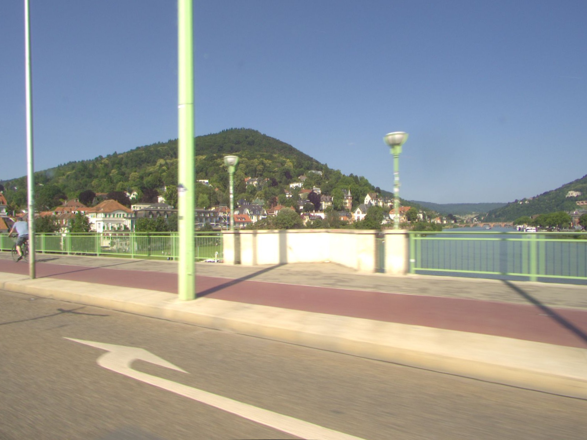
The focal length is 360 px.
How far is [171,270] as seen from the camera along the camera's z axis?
1046 cm

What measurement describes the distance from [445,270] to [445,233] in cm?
86

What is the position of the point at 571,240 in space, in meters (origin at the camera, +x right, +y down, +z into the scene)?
(5.79, 0.41, 7.86)

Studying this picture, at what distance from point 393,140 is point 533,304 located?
4786mm

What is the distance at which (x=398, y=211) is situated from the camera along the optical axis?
940cm

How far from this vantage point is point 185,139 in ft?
21.6

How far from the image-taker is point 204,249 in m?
12.6

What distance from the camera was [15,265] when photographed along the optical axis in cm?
1235

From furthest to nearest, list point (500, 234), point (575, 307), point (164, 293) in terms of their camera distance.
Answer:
point (500, 234) > point (164, 293) > point (575, 307)

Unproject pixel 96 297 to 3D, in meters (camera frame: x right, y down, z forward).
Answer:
(-3.97, 1.51, 7.02)

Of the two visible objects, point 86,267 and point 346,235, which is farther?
point 86,267

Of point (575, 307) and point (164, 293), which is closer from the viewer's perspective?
point (575, 307)

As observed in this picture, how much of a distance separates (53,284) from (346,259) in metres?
7.76

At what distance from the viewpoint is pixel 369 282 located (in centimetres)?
813

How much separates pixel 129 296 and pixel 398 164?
7.11 metres

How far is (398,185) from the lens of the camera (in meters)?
9.40

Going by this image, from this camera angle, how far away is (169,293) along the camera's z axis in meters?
7.15

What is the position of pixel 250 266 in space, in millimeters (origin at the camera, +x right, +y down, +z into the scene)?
(-1367, 1395, 11200)

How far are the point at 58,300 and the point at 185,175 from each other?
13.2 feet

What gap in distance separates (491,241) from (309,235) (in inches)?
212

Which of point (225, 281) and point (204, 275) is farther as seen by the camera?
point (204, 275)

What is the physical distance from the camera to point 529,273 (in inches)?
318

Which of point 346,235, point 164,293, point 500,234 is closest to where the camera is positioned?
point 164,293
